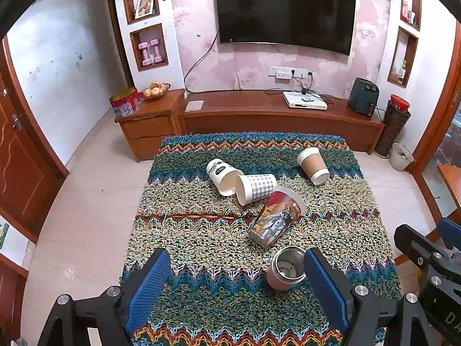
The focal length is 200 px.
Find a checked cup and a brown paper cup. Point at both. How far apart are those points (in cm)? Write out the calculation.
Checked cup: pixel (257, 187), depth ≈ 42.9 cm
Brown paper cup: pixel (312, 165), depth ≈ 47.2 cm
Gap in the image plane ≈ 16.3 cm
Depth gap = 47.2 − 42.9 = 4.3 cm
Straight-line distance = √(gap in the image plane² + depth gap²) = √(16.3² + 4.3²) = 16.9 cm
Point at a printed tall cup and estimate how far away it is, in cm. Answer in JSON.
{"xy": [274, 219], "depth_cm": 37.1}
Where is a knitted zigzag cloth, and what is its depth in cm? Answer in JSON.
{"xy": [202, 234], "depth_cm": 42.9}
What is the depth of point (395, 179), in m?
1.355
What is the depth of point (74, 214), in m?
1.260
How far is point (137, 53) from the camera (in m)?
1.120
